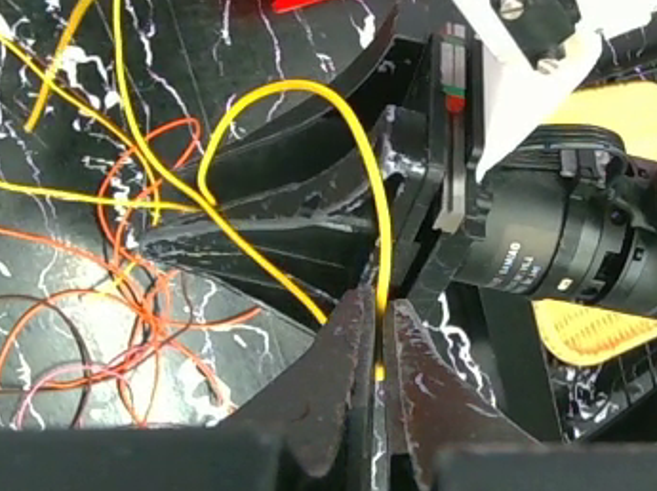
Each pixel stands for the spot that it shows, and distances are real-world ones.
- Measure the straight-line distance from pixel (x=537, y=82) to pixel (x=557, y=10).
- 2.4 cm.
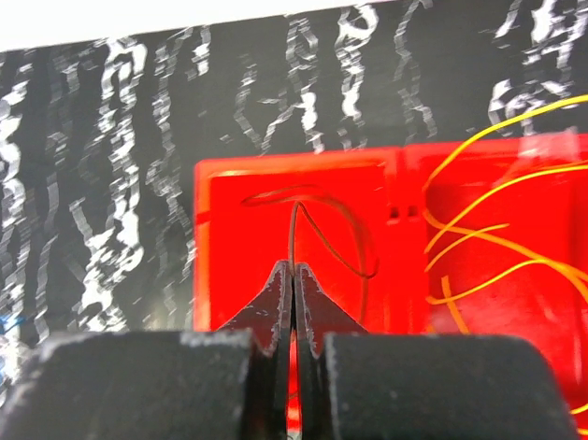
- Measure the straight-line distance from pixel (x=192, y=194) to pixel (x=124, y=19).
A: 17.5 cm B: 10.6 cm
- A
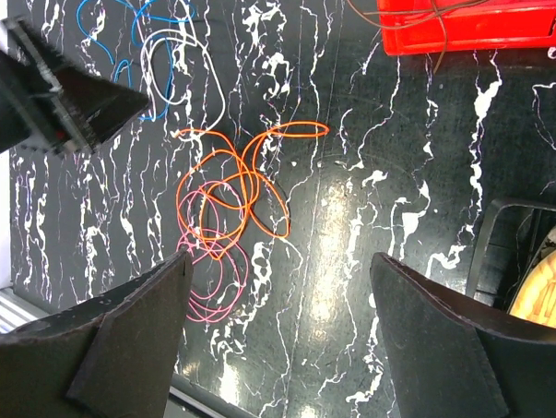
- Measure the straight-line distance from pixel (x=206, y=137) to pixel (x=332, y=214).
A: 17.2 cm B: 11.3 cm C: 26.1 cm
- A
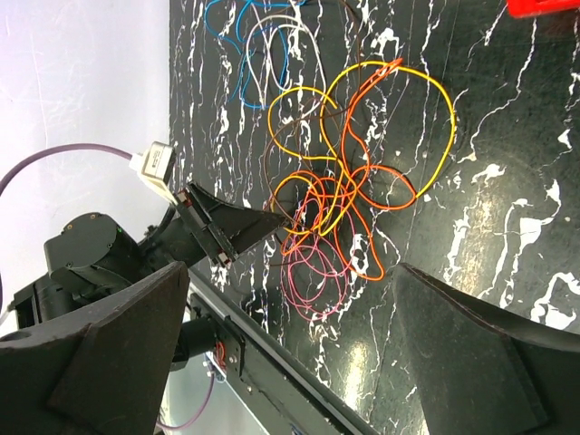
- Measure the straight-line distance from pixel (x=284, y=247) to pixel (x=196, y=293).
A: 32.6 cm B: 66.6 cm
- A
